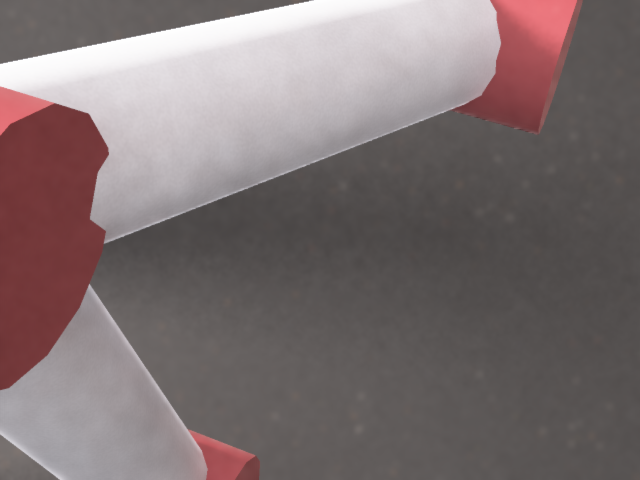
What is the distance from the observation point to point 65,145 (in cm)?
15.9

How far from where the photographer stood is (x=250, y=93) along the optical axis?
201 millimetres

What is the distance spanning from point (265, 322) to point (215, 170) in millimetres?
337

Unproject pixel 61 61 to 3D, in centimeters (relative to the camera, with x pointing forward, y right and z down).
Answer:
(18.0, -5.0, -3.5)

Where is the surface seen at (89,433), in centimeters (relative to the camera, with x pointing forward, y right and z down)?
(23.6, -5.9, 4.9)

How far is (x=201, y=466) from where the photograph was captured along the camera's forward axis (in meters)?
0.34

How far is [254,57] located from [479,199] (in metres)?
0.40

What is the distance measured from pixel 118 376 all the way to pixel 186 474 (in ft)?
0.30

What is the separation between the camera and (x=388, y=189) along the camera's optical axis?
59.1 centimetres

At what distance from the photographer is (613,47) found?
26.63 inches

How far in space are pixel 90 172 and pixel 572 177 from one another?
1.561 feet

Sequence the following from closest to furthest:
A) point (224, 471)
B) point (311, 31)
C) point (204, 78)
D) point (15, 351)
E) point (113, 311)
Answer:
point (15, 351), point (204, 78), point (311, 31), point (224, 471), point (113, 311)

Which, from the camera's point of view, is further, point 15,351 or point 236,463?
point 236,463

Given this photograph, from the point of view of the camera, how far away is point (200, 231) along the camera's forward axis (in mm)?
570

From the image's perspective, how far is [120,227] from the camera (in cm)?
18.6

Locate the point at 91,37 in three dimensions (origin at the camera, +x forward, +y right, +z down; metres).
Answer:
(0.682, -0.169, -0.150)

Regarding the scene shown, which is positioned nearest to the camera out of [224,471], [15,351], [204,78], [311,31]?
[15,351]

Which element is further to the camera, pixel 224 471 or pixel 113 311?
pixel 113 311

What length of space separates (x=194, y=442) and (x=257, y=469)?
48mm

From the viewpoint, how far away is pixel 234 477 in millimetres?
346

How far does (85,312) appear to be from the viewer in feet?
0.68

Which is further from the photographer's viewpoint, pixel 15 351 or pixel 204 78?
pixel 204 78

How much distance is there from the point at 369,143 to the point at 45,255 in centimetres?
46.5
